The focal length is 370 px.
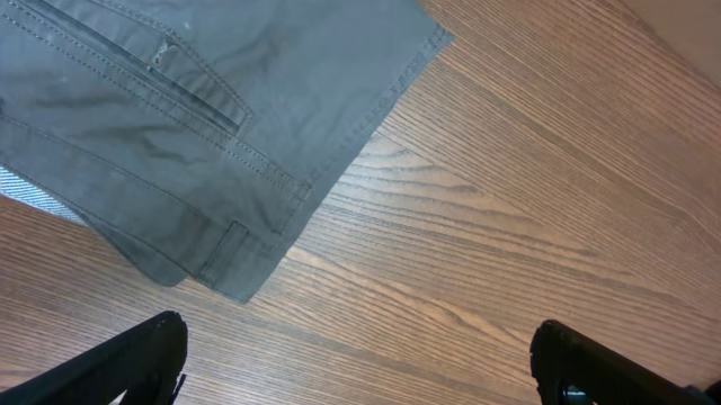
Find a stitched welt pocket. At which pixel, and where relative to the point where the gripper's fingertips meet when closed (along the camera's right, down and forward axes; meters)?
(208, 101), offset (-0.095, -0.098, 0.134)

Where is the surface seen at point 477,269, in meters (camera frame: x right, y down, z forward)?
(0.120, 0.069, 0.383)

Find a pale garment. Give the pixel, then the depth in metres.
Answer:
(41, 194), 0.241 metres

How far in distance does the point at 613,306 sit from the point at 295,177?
0.433m

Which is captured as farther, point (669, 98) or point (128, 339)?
point (669, 98)

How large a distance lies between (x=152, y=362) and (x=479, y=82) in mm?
355

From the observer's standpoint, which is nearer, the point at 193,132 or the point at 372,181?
the point at 193,132

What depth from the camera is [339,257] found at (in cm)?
33.6

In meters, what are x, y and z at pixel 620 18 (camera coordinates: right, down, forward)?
(0.282, -0.203, 0.396)

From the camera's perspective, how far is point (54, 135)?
21.0 cm

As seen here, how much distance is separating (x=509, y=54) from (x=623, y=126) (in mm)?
175

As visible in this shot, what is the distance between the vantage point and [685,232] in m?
0.471

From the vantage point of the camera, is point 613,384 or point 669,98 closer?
point 613,384

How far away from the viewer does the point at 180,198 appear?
0.236 m

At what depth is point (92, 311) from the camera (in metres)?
0.282

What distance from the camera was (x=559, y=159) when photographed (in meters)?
0.396

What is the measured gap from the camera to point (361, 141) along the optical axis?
26.2 cm

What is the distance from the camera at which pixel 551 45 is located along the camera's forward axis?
37.5cm

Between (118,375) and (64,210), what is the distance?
24.4 cm
